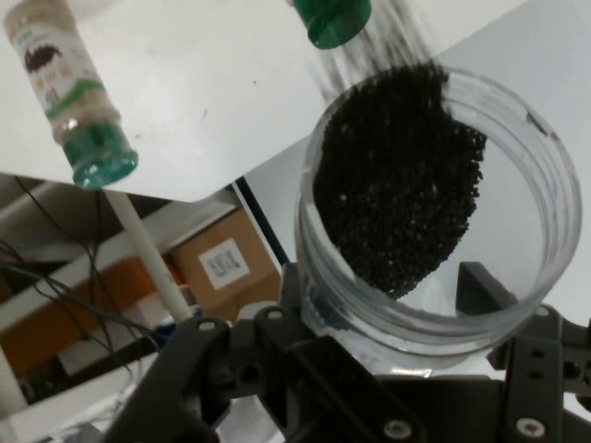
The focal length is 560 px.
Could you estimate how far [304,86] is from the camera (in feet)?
2.056

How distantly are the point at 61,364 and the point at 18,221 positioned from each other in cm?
36.6

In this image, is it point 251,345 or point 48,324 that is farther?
point 48,324

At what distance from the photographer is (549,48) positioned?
2.611 ft

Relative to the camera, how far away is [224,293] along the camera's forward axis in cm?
138.7

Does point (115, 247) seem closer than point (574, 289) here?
No

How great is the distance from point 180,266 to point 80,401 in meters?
0.590

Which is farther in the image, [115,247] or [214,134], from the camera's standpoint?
[115,247]

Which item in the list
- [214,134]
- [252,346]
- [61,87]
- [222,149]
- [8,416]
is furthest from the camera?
[8,416]

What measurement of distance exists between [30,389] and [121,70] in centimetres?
122.4

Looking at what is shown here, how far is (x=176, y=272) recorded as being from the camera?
1.402 m

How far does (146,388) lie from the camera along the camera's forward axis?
11.0 centimetres

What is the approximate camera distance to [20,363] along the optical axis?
4.424ft

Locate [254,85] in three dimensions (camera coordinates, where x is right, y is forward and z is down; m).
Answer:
(-0.042, 0.562, -0.137)

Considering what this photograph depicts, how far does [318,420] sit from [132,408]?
3.4cm

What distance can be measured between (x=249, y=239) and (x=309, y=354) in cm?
122.9

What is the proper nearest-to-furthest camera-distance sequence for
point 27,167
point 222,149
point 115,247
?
point 27,167 → point 222,149 → point 115,247

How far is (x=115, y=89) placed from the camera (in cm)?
44.2

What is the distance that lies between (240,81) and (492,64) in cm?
45.3

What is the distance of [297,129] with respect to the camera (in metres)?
0.760

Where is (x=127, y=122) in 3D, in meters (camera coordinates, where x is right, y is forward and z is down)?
(-0.149, 0.499, -0.088)

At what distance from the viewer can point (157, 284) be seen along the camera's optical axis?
3.980ft

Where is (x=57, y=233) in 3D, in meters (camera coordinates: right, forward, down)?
(-0.622, 1.471, 0.034)
